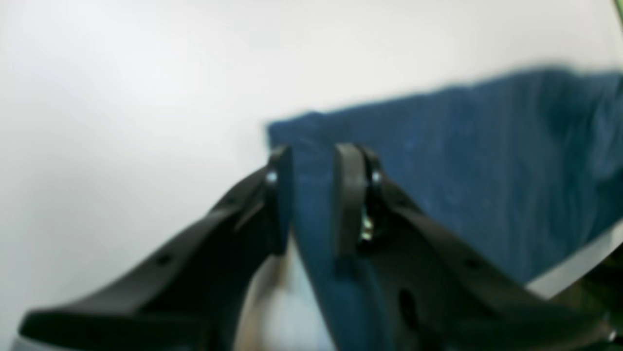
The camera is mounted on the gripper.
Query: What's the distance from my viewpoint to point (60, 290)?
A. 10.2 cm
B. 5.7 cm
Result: A. 10.2 cm
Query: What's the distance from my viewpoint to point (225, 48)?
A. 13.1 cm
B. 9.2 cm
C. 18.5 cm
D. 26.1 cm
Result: A. 13.1 cm
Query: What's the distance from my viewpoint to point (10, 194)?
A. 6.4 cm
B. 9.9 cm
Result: B. 9.9 cm
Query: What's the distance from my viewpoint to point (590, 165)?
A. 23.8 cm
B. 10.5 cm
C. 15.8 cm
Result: A. 23.8 cm
